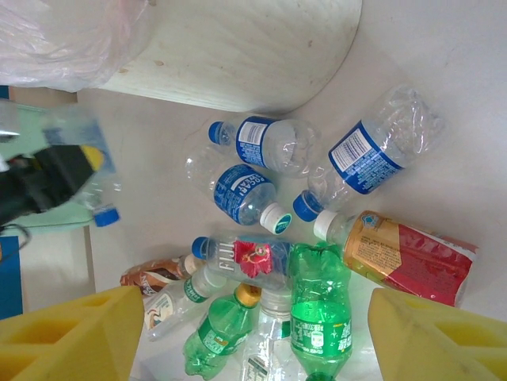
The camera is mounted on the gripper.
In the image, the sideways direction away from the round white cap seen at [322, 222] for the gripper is left.
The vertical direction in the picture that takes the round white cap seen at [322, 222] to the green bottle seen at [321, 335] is down.
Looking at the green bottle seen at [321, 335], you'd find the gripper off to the left in this shot.
